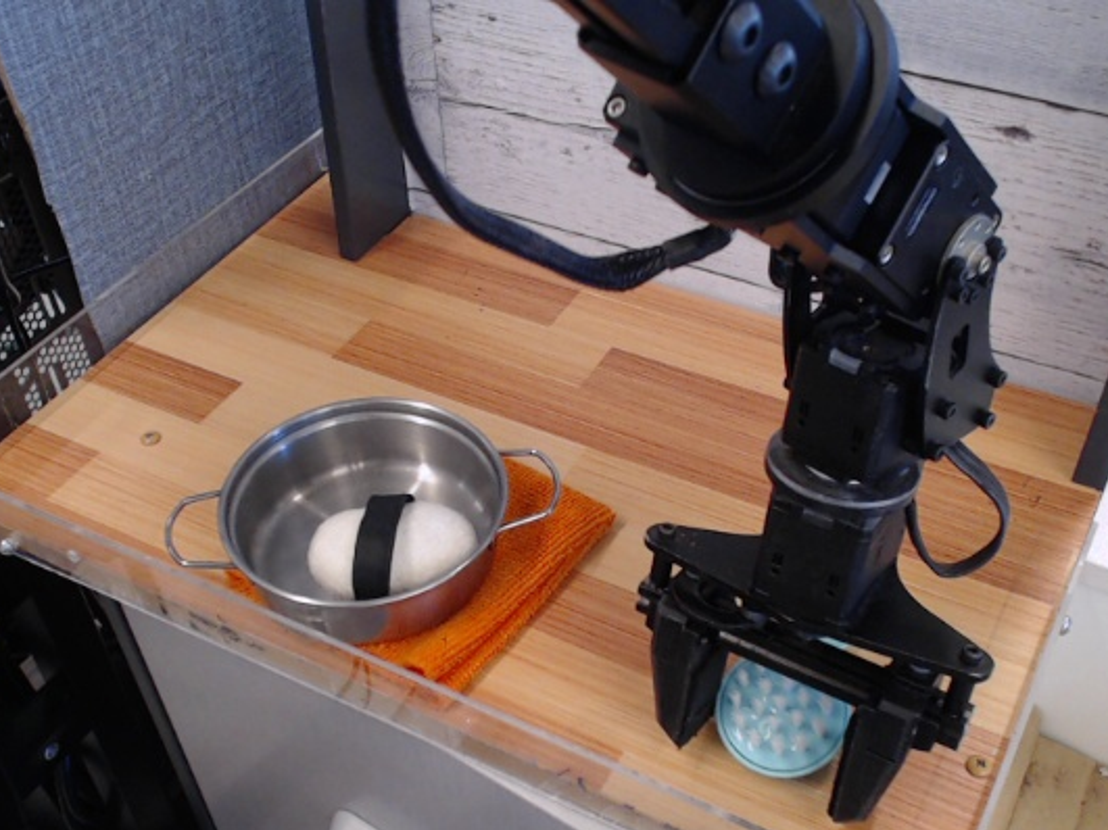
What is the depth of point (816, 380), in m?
0.32
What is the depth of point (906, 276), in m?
0.27
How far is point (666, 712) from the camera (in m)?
0.39
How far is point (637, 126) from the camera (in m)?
0.25
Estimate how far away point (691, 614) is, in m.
0.37
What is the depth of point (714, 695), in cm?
40.8
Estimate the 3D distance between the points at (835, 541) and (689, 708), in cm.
8.4
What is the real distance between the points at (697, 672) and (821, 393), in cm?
10.5
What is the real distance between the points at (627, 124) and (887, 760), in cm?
19.1
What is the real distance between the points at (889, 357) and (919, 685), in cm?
9.4
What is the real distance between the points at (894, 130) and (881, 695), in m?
0.18
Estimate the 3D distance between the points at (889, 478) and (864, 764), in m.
0.09
